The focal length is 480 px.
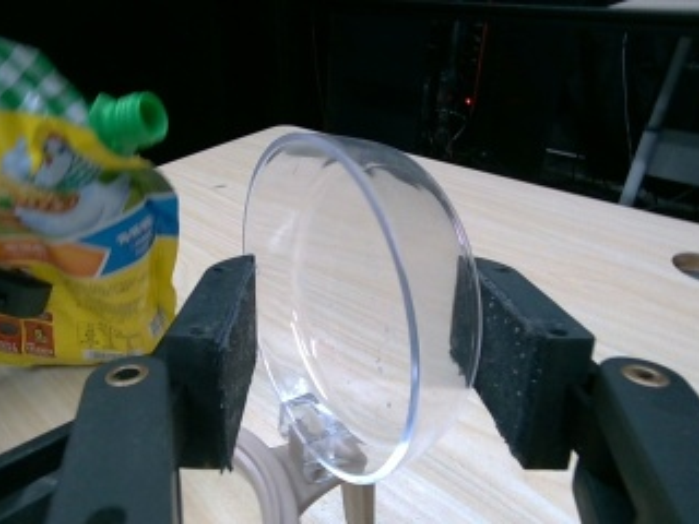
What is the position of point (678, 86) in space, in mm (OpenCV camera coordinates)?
(899, -483, 1360)

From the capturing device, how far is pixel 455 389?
8.3cm

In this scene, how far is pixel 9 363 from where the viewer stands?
0.264 meters

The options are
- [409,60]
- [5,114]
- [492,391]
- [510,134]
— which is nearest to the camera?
[492,391]

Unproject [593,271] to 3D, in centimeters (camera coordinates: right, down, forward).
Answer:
(19.4, 0.8, 39.3)

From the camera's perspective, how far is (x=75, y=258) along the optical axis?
19.9cm

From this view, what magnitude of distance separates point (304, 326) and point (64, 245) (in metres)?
0.124

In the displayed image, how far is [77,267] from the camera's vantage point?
20.2 cm

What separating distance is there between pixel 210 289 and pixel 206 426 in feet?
0.082

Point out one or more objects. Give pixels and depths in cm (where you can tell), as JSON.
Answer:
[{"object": "lid", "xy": [361, 295]}, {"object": "pouch", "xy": [18, 239], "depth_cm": 19.9}]

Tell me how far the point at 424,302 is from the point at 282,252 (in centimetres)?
6.3

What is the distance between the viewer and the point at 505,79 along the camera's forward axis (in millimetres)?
1838

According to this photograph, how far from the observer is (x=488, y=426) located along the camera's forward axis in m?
0.263

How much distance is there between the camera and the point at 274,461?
13.5 cm

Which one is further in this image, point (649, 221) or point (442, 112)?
point (442, 112)

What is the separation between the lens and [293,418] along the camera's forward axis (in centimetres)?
12.3

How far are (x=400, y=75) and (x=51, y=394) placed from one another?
149.6 cm

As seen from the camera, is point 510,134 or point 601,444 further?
point 510,134
